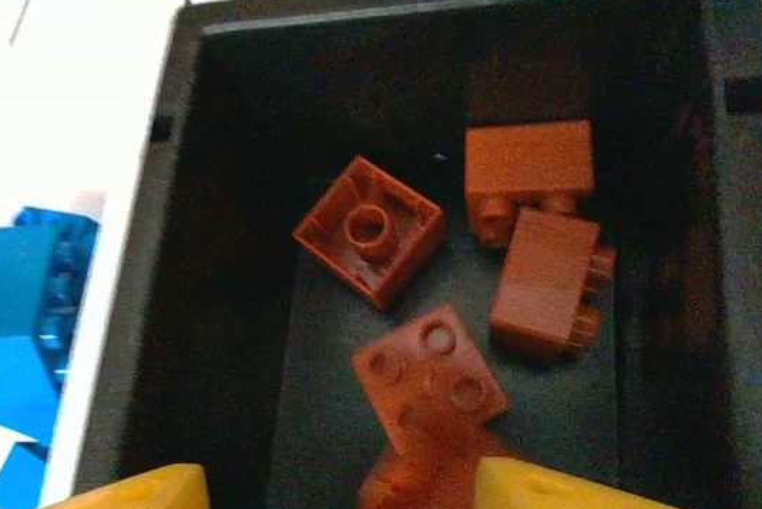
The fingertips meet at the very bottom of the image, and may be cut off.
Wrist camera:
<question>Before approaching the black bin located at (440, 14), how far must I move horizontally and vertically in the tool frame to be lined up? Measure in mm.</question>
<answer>Right by 21 millimeters; up by 70 millimeters</answer>
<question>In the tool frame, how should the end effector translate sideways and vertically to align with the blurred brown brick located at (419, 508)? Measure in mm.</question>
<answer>Right by 20 millimeters; down by 35 millimeters</answer>
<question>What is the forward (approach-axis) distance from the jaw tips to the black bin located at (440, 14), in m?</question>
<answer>Around 0.059 meters</answer>
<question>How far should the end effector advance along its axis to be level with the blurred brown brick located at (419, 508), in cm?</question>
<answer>Around 2.8 centimeters</answer>
